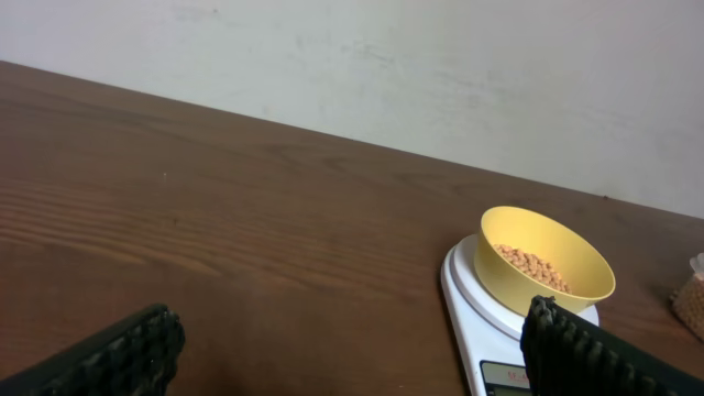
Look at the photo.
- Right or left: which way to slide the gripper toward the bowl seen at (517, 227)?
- From what I can see, right.
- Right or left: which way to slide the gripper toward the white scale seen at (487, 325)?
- From what I can see, right.
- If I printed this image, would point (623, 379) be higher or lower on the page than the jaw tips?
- Point (623, 379) is lower in the image.
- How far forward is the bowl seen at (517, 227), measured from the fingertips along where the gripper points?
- About 24.9 centimetres along the axis.
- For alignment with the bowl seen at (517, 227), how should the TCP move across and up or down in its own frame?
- The alignment correction needed for the bowl seen at (517, 227) in the gripper's frame is 16.9 centimetres to the right and 11.8 centimetres down.
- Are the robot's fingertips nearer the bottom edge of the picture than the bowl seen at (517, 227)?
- Yes.
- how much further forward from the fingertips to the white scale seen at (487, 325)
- The white scale seen at (487, 325) is 15.4 centimetres ahead.
